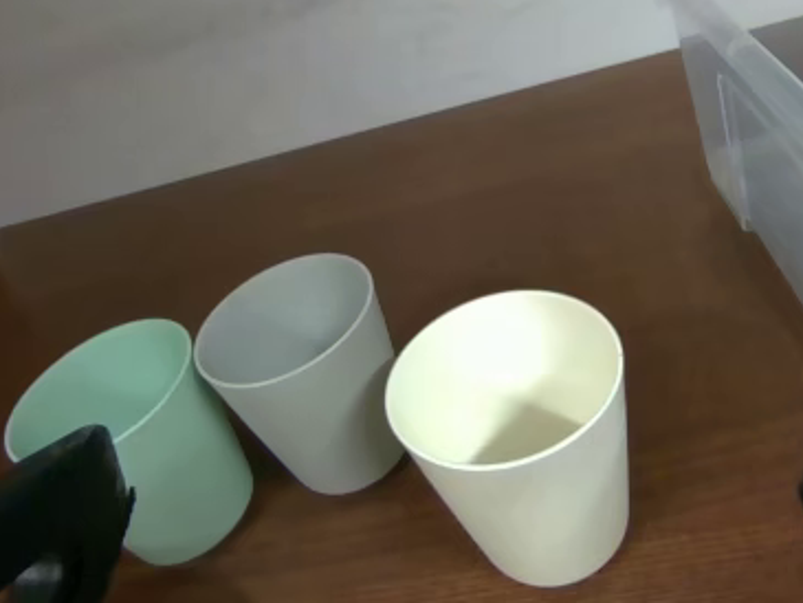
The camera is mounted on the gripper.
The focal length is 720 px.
sideways offset of the white cup at x=507, y=406 from fingertips - right: 1.3 centimetres
sideways offset of the mint green cup at x=122, y=384 from fingertips - left: 15.8 centimetres
the mint green cup at x=122, y=384 distance from viewpoint - 32.1 centimetres
